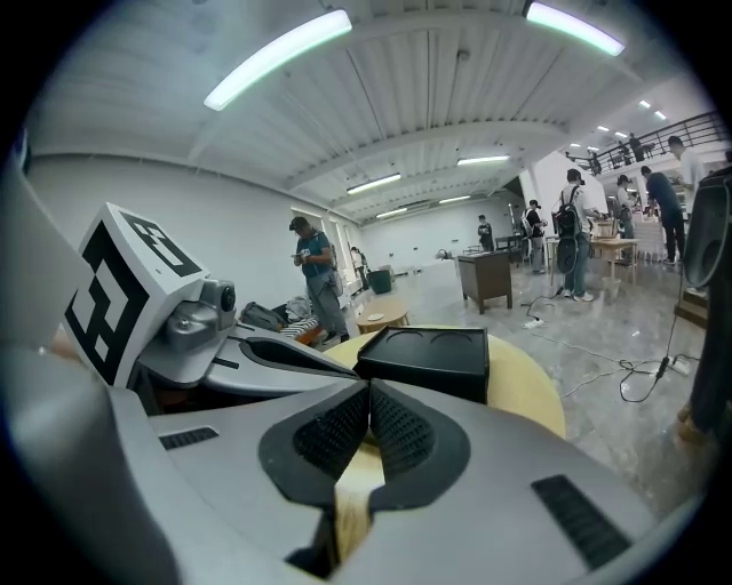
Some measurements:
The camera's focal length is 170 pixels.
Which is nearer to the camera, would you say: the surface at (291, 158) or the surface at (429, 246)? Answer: Pretty sure it's the surface at (291, 158).
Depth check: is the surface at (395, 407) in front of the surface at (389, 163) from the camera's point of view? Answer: Yes
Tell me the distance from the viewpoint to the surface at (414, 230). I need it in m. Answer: Approximately 5.22 m.
